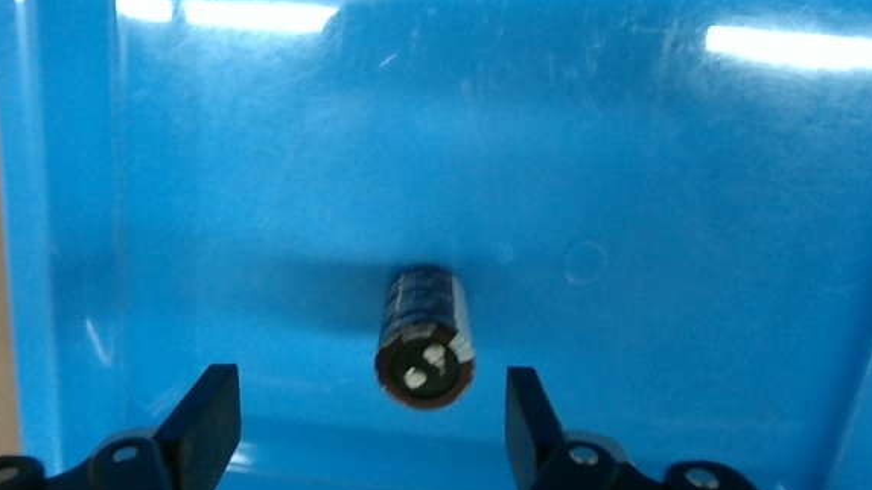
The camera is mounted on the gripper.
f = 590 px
how far forward along the approach axis is the blue tray at (55, 120) relative to the finger tips
Answer: 0.028 metres.
For a straight-on approach to the blue tray at (55, 120), what lateral and vertical repositioning does the gripper need first?
Answer: Left 0.101 metres, then up 0.081 metres.
To center the gripper on the capacitor at (422, 335), go left or right?
Answer: Right.
Seen from my wrist camera, is the capacitor at (422, 335) above or below my line, and how far?
Answer: Up 0.018 metres.
